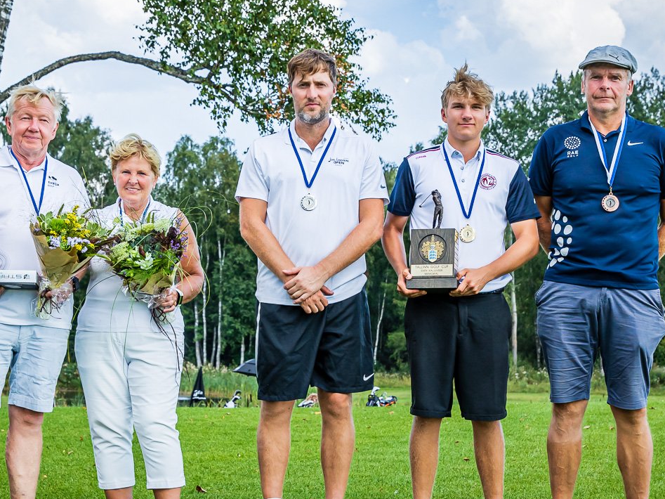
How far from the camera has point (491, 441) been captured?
4.83 meters

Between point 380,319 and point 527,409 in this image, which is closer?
point 527,409

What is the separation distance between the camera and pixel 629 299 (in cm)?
482

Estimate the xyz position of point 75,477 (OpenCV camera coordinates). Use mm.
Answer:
(-2001, 1779, 6748)

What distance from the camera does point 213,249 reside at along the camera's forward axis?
44.1m

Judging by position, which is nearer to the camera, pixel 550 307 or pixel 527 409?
pixel 550 307

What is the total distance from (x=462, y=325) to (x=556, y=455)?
2.92 feet

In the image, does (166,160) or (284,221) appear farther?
(166,160)

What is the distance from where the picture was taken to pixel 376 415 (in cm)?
1202

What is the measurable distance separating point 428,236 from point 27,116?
88.0 inches

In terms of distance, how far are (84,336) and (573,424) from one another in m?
2.67

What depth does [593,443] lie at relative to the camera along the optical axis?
29.1 ft

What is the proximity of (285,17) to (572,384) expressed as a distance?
1158 centimetres

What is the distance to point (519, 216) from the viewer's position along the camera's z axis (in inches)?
192

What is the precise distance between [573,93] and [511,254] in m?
44.8

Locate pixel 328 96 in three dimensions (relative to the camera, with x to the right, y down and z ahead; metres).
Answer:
(-0.03, -0.84, 4.86)

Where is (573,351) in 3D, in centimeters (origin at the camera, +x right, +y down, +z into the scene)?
(127, 54, 484)

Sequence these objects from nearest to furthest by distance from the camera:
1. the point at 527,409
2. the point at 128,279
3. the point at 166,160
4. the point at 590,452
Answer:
the point at 128,279 → the point at 590,452 → the point at 527,409 → the point at 166,160

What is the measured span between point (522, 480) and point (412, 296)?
280cm

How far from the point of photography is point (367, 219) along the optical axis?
4851mm

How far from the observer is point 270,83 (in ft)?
48.9

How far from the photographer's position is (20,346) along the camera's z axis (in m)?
4.60

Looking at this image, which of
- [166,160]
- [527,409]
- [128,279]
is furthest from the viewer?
[166,160]
